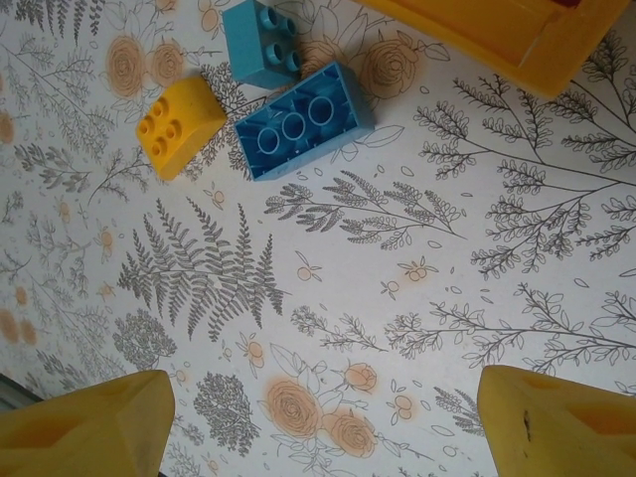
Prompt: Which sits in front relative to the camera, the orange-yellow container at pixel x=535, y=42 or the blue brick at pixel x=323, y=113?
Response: orange-yellow container

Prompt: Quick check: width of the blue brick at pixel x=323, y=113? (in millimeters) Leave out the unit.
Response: 33

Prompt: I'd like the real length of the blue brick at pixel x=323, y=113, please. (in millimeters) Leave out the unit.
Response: 66

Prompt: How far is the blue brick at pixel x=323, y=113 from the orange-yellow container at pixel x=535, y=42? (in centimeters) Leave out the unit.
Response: 9

